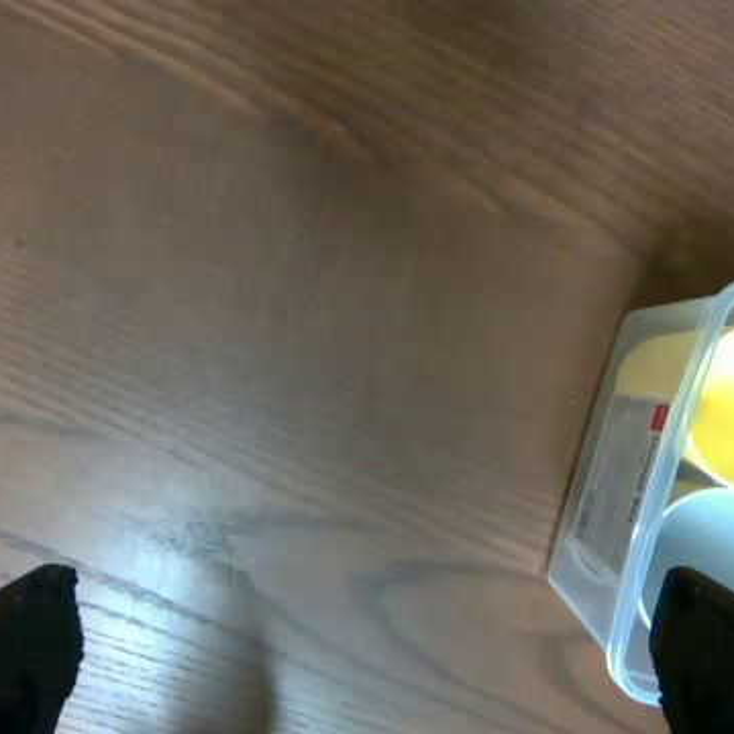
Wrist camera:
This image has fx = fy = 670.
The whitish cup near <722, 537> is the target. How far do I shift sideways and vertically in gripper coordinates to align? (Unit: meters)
Right: 0.169 meters, then down: 0.133 meters

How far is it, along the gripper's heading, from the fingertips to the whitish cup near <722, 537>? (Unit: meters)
0.169 meters

